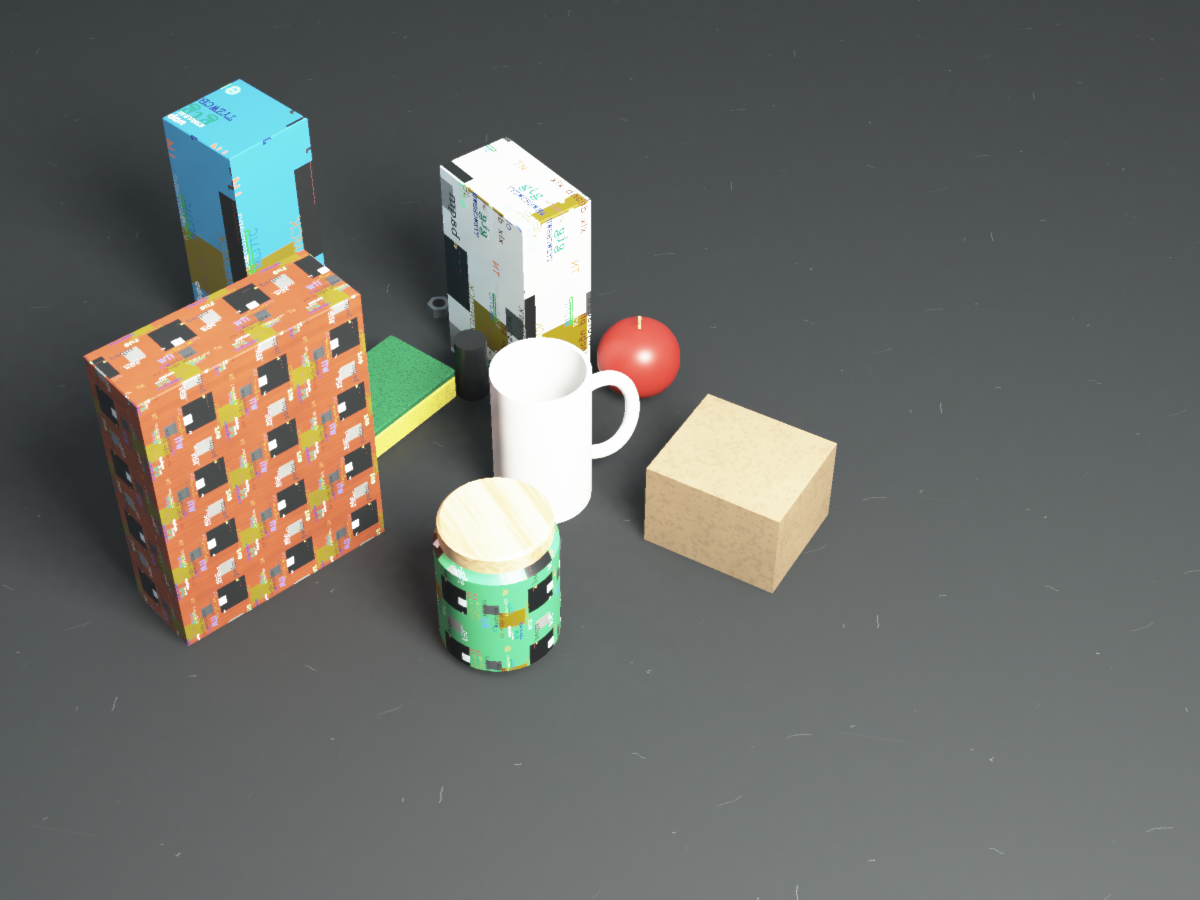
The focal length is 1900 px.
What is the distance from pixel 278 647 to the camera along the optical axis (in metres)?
1.242

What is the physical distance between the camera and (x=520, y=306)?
4.386 feet

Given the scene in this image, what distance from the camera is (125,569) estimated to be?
1.291 meters

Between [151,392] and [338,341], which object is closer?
[151,392]

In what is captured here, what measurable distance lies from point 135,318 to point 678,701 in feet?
1.838

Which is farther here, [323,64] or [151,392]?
[323,64]

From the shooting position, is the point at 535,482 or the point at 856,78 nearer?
the point at 535,482

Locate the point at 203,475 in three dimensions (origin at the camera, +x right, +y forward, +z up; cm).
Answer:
(-24.3, 116.5, -1.6)

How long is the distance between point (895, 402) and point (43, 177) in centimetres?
74.9

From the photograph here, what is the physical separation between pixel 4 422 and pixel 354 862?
480mm

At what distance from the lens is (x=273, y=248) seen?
137.5 centimetres

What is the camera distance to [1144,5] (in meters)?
1.839

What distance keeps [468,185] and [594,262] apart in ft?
0.773

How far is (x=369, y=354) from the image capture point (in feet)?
4.640

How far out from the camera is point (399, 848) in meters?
1.129

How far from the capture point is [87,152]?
1649mm

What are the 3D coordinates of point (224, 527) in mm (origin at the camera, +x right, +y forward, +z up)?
(-237, 1203, -49)
